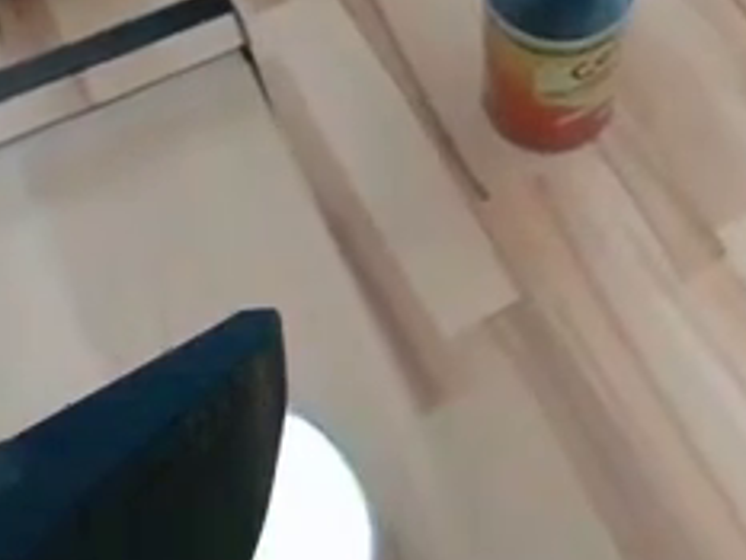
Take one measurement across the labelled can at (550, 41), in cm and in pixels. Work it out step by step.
Physical span ≈ 6.0 cm
Edge pixels: (485, 41), (619, 41)
Span in the image = 619 - 485 = 134 px
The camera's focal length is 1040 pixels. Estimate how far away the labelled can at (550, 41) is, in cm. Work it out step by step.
Depth = focal length × physical span / span in the image = 1040 × 6.0 / 134 = 46.6 cm
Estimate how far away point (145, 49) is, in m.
0.341
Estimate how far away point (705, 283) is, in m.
0.495
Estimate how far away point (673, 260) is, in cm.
49.9
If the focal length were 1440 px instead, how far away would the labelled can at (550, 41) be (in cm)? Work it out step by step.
Depth = focal length × physical span / span in the image = 1440 × 6.0 / 134 = 64.5 cm
